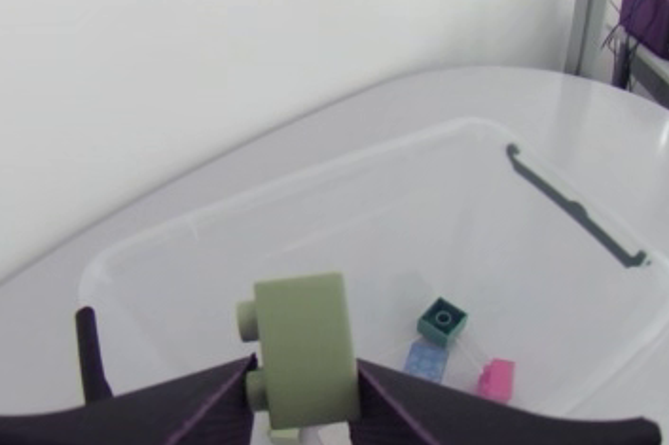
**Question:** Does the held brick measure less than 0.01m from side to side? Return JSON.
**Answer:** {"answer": false}

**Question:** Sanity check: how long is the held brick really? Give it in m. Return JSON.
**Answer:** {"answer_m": 0.033}

